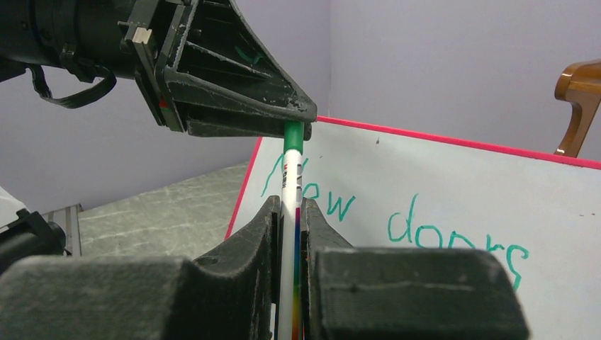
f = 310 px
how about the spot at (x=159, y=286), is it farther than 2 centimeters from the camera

Yes.

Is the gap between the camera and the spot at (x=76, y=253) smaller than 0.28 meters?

No.

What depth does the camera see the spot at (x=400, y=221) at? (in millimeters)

Maybe 279 millimeters.

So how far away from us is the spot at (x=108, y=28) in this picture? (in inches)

I'd say 6.5 inches.

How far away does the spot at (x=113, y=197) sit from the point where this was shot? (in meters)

Approximately 0.697 meters.

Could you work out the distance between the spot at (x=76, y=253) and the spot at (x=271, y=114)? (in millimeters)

551 millimeters

